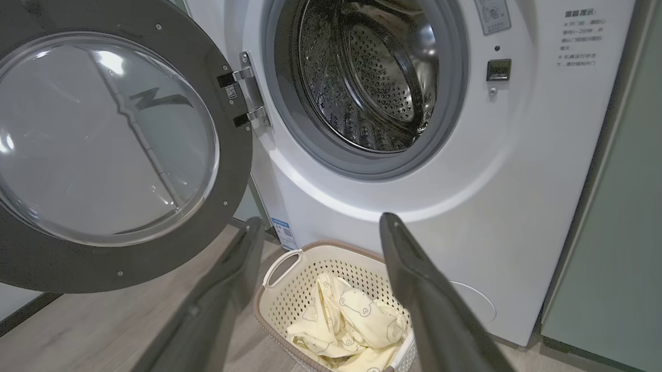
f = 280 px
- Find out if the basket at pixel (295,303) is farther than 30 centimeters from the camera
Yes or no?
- yes
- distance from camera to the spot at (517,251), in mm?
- roughly 379 millimeters
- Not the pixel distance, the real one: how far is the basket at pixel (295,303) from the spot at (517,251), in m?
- roughly 0.429 meters
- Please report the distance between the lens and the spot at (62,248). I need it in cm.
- roughly 36.2 centimeters
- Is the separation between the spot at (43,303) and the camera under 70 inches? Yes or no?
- yes
